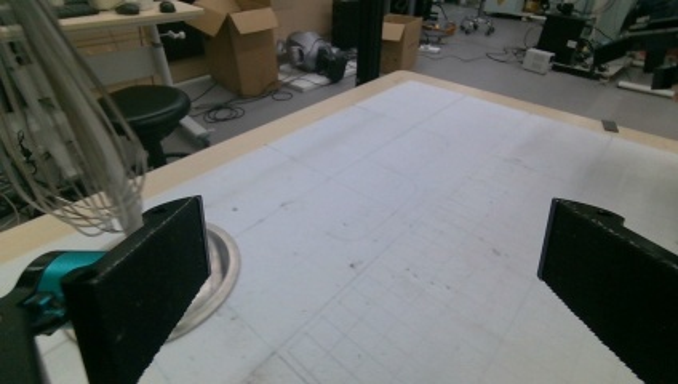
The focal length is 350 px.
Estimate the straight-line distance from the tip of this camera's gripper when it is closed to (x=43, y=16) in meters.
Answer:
0.204

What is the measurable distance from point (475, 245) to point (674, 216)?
249mm

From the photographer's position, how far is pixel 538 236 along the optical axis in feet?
1.200

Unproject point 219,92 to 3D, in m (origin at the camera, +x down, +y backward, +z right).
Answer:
(-0.689, -2.384, -0.823)

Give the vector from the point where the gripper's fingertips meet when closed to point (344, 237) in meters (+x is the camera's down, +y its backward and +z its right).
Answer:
(0.040, -0.247, -0.004)

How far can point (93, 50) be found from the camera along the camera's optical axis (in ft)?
5.232

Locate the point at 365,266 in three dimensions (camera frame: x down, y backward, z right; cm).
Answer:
(7.0, -32.9, 2.5)

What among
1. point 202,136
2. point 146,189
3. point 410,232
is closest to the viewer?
point 410,232

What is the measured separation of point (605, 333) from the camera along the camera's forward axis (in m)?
0.073

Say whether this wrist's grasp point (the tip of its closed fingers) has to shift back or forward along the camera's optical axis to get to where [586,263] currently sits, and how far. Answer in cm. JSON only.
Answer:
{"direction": "back", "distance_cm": 3.7}

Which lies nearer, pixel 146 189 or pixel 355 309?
pixel 355 309

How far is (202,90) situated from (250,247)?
2.351 meters

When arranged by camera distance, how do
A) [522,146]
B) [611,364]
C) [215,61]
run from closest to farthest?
[611,364] < [522,146] < [215,61]

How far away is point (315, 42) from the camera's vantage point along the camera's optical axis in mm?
2539

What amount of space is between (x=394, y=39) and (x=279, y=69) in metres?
0.876

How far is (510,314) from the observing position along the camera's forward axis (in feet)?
0.949

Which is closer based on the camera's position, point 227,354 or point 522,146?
point 227,354

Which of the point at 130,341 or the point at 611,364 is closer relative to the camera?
the point at 130,341

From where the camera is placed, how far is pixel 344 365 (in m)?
0.253

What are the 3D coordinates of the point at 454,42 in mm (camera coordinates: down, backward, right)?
(-1502, -3469, 1160)

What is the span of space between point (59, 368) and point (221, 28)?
2.209m

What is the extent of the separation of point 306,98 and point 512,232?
2095 mm

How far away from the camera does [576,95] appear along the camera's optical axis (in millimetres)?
2403

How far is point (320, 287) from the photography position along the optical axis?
31.0cm

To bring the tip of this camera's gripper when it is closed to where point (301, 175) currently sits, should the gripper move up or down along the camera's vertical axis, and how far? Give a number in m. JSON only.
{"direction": "up", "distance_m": 0.029}

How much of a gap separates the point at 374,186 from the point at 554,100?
2427 mm

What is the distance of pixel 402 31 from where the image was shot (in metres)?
2.475
